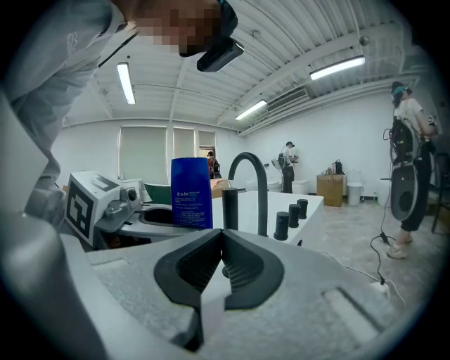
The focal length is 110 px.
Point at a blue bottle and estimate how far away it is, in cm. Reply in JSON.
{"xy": [191, 185], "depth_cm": 13.3}
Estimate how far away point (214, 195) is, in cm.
234.1
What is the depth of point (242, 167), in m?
4.464
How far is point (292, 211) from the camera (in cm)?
33.0
